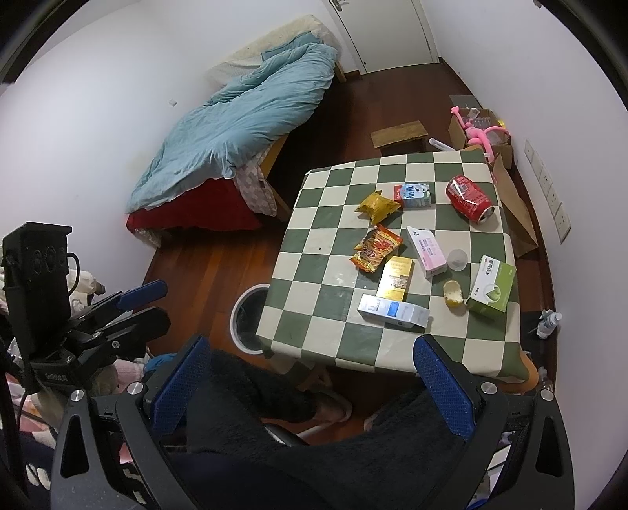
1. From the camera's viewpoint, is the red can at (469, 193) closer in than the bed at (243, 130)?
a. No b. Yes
b.
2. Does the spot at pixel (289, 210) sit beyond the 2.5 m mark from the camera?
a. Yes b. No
b.
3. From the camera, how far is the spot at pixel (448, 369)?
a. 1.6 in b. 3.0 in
b.
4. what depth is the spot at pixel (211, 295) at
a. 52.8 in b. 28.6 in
a.
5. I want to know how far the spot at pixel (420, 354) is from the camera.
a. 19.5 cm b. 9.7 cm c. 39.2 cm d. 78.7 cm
b.
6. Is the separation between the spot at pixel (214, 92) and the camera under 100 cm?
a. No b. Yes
a.
